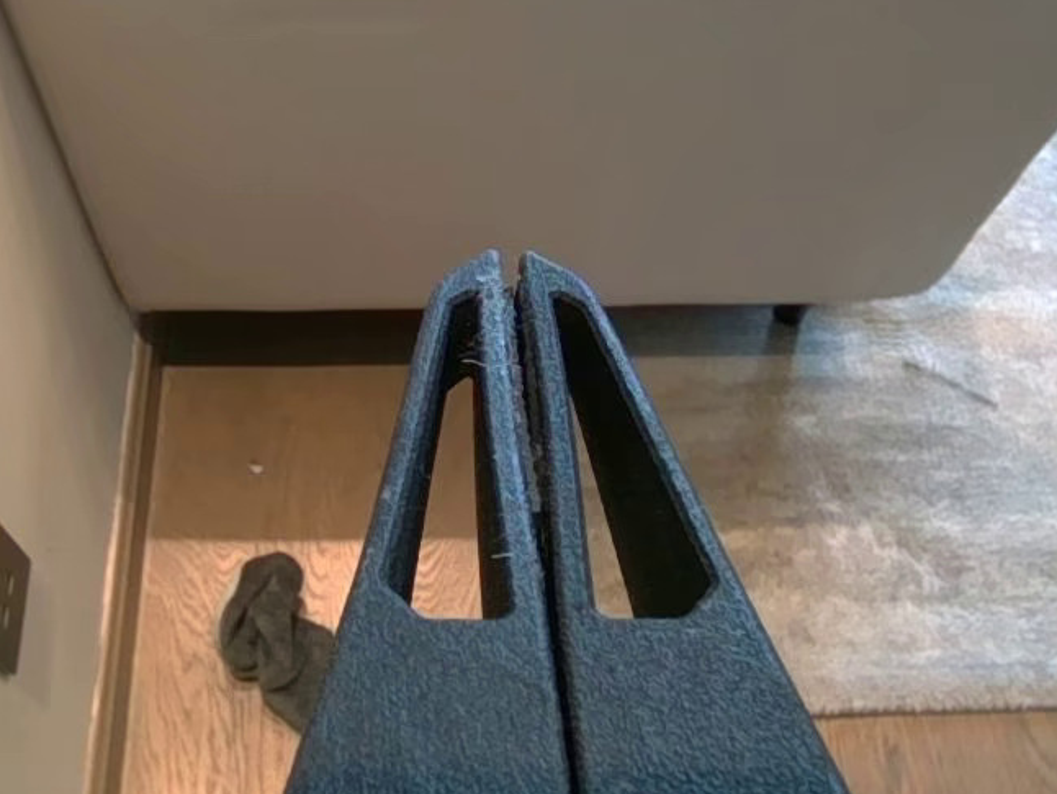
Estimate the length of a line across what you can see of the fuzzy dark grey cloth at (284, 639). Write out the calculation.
Physical size ≈ 10.1 cm
Edges: (228, 668), (317, 623)
Apparent size = √((317 − 228)² + (668 − 623)²) = 100 px
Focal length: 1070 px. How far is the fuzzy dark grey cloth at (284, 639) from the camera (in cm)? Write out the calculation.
Depth = focal length × physical size ÷ apparent size = 1070 × 10.1 ÷ 100 = 108.1 cm
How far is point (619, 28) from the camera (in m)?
0.77
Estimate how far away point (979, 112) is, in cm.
86.5
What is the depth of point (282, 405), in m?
1.22
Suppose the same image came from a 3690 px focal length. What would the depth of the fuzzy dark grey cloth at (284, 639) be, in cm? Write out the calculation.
Depth = focal length × physical size ÷ apparent size = 3690 × 10.1 ÷ 100 = 372.7 cm
